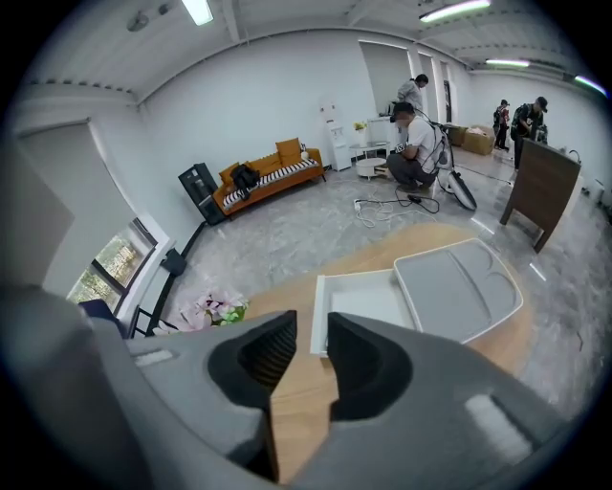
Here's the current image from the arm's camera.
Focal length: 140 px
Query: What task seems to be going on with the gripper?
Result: The gripper seems to be working with the white tray and the grey lid-like piece on the table, perhaps to pick one of them up.
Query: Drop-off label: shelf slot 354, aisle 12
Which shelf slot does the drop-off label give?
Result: The label gives shelf slot 354.
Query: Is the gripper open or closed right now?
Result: The gripper is partly open, with a gap between its two black fingertips.
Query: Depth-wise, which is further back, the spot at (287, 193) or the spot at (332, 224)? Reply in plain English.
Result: Looking at the spot at (287, 193) and the spot at (332, 224), the one further back is the spot at (287, 193).
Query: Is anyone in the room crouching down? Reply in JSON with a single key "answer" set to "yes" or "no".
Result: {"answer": "yes"}
